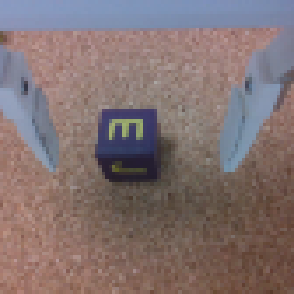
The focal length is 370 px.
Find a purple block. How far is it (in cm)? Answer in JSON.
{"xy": [127, 145], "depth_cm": 21.5}
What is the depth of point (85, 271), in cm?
21.4
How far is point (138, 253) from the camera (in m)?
0.216
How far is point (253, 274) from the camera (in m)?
0.204
